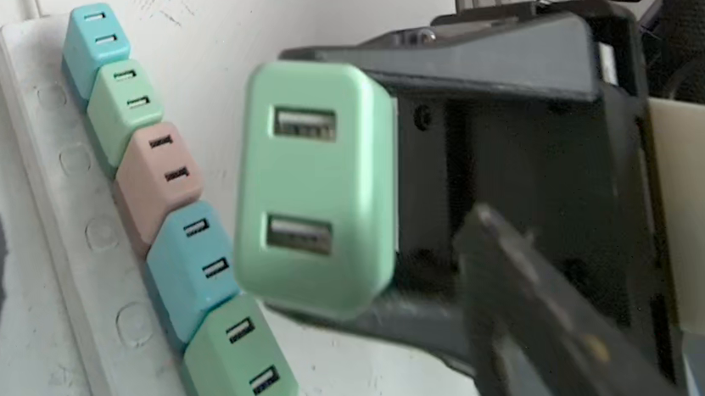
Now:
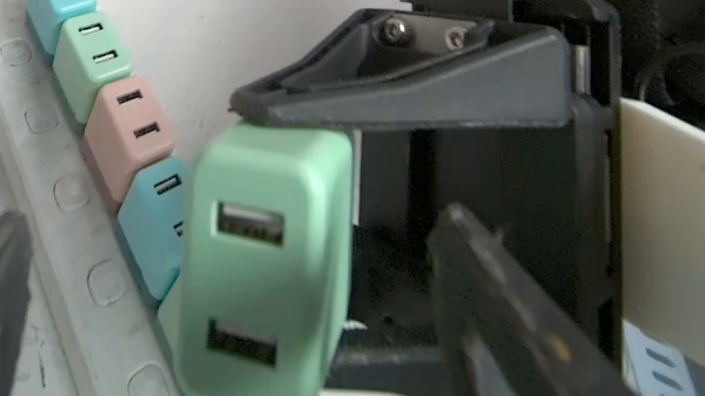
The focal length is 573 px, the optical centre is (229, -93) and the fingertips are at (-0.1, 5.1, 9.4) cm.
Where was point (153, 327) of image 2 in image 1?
[179, 371]
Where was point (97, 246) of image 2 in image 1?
[125, 288]
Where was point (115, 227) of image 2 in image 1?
[144, 270]
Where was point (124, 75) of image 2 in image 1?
[155, 120]
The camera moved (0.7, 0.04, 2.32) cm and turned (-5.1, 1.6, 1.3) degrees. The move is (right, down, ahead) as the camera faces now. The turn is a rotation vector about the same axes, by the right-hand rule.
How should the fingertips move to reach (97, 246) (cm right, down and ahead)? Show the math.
In image 1: (125, 288)
Lens distortion: small
Corrected for the turn = (125, 288) rotated by (5.1, -1.6, -1.3) degrees = (122, 222)
Parallax in x = 122 − 97 = 25 px
Pixels from centre = 122 − 229 = -107 px
Depth = (focal length × move right − pixels from centre × move ahead) / parallax = (573 × 0.7 − (-107) × 2.32) / 25 = (401.1 − (-248.24)) / 25 = 649.34 / 25 = 26.0 cm
Right of the camera ≈ -6.0 cm
Down from the camera ≈ 14.4 cm
From the fingertips = (right, down, depth) − fingertips = (-6.0, 14.4, 26.0) − (-0.1, 5.1, 9.4) = (-5.9, 9.3, 16.6) cm
If I closed now, would that point be between the fingertips? no
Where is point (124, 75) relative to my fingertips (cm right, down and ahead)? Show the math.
In image 1: (155, 120)
Lens distortion: small
Corrected for the turn = (155, 120) rotated by (5.1, -1.6, -1.3) degrees = (145, 66)
Parallax in x = 145 − 124 = 21 px
Pixels from centre = 145 − 229 = -84 px
Depth = (focal length × move right − pixels from centre × move ahead) / parallax = (573 × 0.7 − (-84) × 2.32) / 21 = (401.1 − (-194.88)) / 21 = 595.98 / 21 = 28.4 cm
Right of the camera ≈ -5.2 cm
Down from the camera ≈ 7.8 cm
From the fingertips = (right, down, depth) − fingertips = (-5.2, 7.8, 28.4) − (-0.1, 5.1, 9.4) = (-5.1, 2.7, 19.0) cm
If I closed now, would that point be between the fingertips? no
